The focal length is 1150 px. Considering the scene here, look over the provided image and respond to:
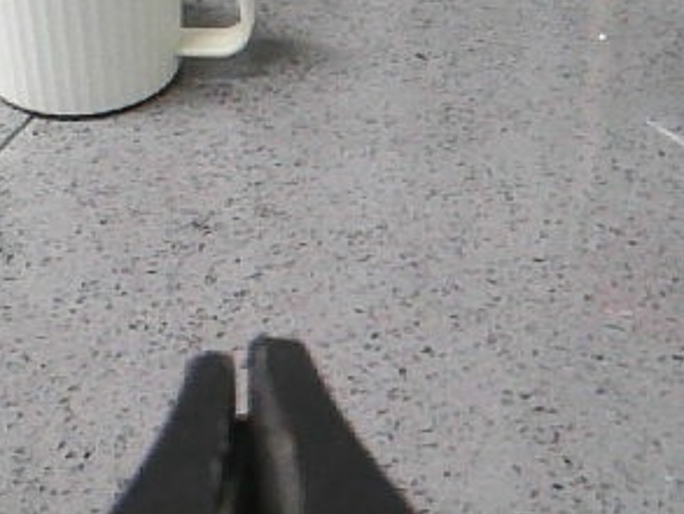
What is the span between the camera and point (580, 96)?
1.422 ft

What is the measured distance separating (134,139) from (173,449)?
322 millimetres

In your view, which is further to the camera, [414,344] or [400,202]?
[400,202]

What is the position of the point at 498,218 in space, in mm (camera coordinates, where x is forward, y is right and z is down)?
(374, 50, -13)

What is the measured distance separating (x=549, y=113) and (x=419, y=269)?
0.342 ft

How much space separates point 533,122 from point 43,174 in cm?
17.5

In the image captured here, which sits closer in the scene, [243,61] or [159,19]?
[159,19]

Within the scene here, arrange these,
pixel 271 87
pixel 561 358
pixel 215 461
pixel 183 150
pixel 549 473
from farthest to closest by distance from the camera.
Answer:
pixel 271 87
pixel 183 150
pixel 561 358
pixel 549 473
pixel 215 461

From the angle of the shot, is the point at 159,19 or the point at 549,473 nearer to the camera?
the point at 549,473

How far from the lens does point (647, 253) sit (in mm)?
363

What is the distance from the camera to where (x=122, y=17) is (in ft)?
1.283

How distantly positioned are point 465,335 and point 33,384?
120mm

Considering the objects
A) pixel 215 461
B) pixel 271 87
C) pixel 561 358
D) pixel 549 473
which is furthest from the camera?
pixel 271 87

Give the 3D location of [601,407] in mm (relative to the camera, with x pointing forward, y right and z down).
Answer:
(312, 66, 38)

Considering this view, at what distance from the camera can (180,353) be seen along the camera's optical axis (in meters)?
0.321

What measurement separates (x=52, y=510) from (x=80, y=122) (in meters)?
0.174

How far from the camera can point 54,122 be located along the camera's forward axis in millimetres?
411

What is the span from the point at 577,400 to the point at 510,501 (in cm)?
3.9

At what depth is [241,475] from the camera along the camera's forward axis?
0.303 feet

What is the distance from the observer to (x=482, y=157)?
1.317 ft

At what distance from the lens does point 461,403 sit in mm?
312

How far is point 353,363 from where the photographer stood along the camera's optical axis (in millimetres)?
322

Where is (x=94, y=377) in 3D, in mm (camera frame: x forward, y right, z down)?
(313, -67, 33)
